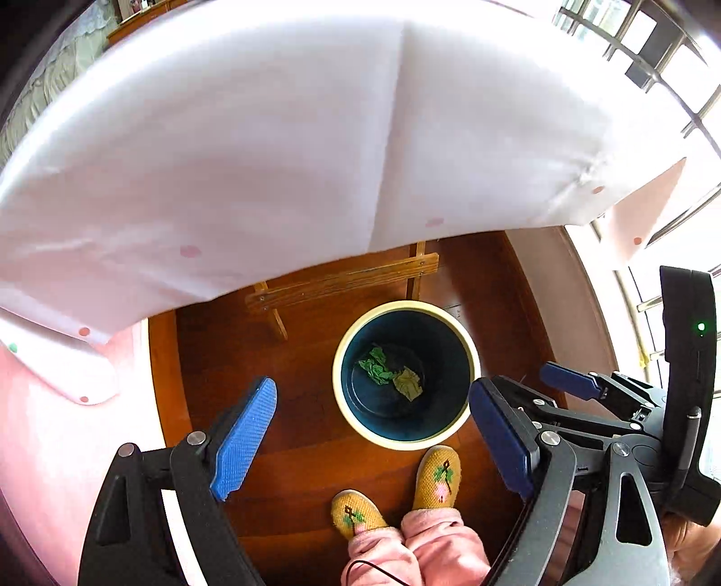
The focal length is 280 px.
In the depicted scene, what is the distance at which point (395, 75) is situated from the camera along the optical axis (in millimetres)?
68

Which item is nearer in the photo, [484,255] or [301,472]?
[301,472]

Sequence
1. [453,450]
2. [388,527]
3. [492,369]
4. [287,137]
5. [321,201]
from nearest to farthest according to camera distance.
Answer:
1. [287,137]
2. [321,201]
3. [388,527]
4. [453,450]
5. [492,369]

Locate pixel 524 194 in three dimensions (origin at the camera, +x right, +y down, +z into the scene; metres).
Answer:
(0.101, -0.075, 0.151)

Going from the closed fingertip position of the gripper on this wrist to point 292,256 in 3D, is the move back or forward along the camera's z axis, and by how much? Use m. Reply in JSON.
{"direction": "forward", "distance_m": 0.028}

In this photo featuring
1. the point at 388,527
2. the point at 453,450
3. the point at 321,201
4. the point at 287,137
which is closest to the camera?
the point at 287,137

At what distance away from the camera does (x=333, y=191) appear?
0.381 feet

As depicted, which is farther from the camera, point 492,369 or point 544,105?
point 492,369

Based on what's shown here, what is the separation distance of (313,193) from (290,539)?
0.819 metres

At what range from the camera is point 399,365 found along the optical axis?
2.072 ft

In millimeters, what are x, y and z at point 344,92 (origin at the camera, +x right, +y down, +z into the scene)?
(-9, -71, 70)

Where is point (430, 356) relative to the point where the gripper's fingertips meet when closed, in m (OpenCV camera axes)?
(0.130, 0.071, 0.469)

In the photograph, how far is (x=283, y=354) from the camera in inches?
26.90

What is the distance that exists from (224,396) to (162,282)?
0.612 m

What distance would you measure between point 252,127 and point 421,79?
0.198 ft

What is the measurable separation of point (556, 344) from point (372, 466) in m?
0.587

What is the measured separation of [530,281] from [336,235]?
725 millimetres

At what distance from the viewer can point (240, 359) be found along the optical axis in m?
0.664

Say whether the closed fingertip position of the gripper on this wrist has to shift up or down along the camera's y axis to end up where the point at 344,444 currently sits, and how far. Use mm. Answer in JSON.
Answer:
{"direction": "down", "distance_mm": 305}

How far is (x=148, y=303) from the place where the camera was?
0.484 feet

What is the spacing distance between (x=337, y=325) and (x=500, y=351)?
1.522 ft

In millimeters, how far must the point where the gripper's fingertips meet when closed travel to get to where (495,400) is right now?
62

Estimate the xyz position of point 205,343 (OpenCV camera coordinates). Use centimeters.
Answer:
(-45.8, 9.7, 65.9)

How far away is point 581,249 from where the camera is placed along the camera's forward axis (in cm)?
46.7

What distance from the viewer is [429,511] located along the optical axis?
0.500 m

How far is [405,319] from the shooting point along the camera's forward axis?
1.769 ft

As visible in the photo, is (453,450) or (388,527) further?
(453,450)
